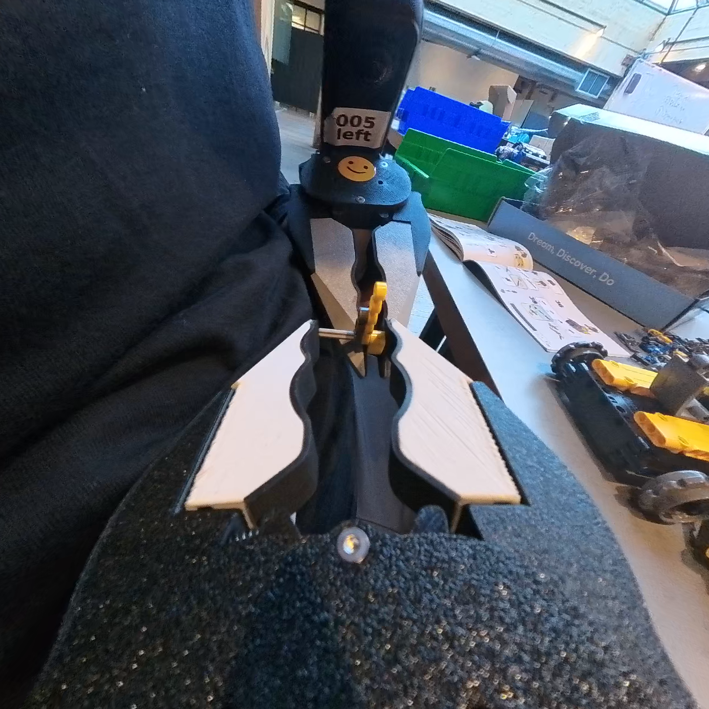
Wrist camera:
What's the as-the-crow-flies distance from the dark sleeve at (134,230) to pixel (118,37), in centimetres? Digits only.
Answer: 5.3
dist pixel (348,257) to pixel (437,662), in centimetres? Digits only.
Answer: 16.6
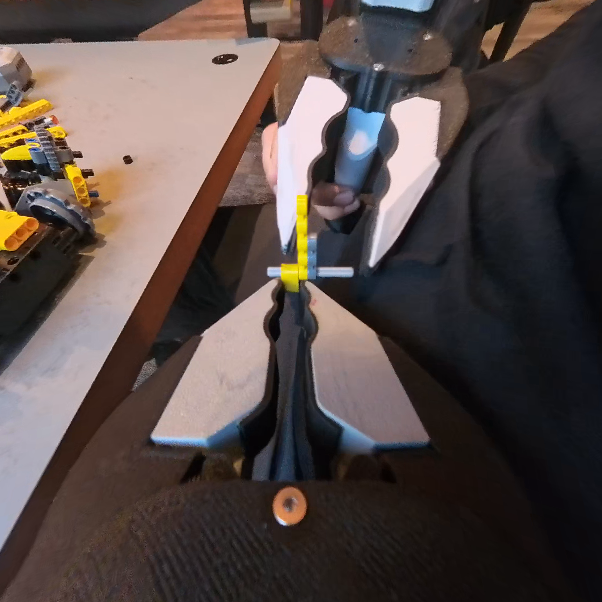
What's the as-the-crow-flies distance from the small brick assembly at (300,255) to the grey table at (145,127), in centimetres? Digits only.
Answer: 27.9
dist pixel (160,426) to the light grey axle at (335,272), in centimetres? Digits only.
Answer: 9.3
